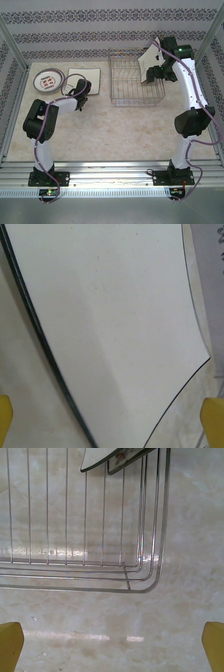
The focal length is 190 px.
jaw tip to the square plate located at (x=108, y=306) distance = 3.8 inches
